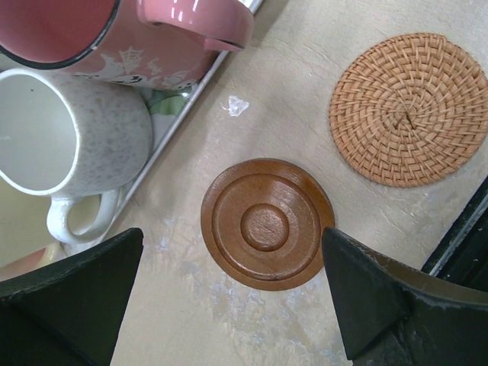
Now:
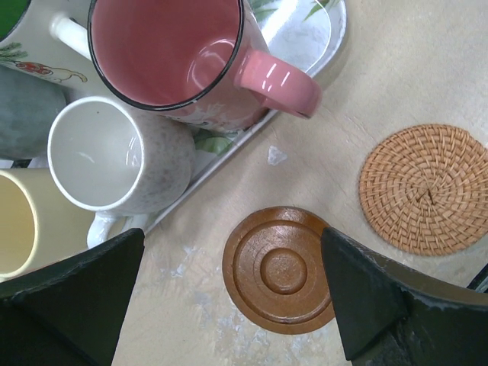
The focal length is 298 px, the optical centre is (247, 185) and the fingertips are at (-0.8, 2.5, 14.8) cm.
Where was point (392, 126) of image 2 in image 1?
[357, 47]
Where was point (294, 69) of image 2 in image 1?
out of view
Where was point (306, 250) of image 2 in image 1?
[284, 202]
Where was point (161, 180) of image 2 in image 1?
[107, 151]
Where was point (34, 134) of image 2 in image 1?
out of view
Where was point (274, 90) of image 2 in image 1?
[186, 17]
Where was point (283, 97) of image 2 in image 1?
[199, 24]
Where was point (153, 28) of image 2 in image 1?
out of view
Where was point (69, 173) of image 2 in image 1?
[16, 161]
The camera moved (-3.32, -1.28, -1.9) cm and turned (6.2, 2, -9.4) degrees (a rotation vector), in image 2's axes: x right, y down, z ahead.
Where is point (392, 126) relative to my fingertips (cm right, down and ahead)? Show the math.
Match in image 1: (357, 47)
Lens distortion: small
With the camera's turn undone = (357, 47) rotated by (-6.2, -2, 9.4) degrees = (359, 103)
Parallax in x = 359 − 392 = -33 px
Pixels from centre = 359 − 247 = 112 px
Depth = (focal length × move right − pixels from centre × move ahead) / parallax = (298 × (-3.32) − 112 × (-1.9)) / (-33) = (-989.36 − (-212.8)) / (-33) = -776.56 / (-33) = 23.5 cm
Right of the camera = (x − centre x) × depth / focal length = (392 − 247) × 23.5 / 298 = 11.4 cm
Down from the camera = (y − centre y) × depth / focal length = (126 − 185) × 23.5 / 298 = -4.7 cm
Offset = (right, down, depth) − fingertips = (11.4, -4.7, 23.5) − (-0.8, 2.5, 14.8) = (12.2, -7.2, 8.7) cm
Between the fingers? no
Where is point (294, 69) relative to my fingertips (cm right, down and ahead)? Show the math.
Match in image 1: out of view, so can't triangulate
Estimated depth ≈ 14.7 cm
Right of the camera = (x − centre x) × depth / focal length = (294 − 247) × 14.7 / 298 = 2.3 cm
Down from the camera = (y − centre y) × depth / focal length = (69 − 185) × 14.7 / 298 = -5.7 cm
Offset = (right, down, depth) − fingertips = (2.3, -5.7, 14.7) − (-0.8, 2.5, 14.8) = (3.1, -8.2, -0.1) cm
Between the fingers? no
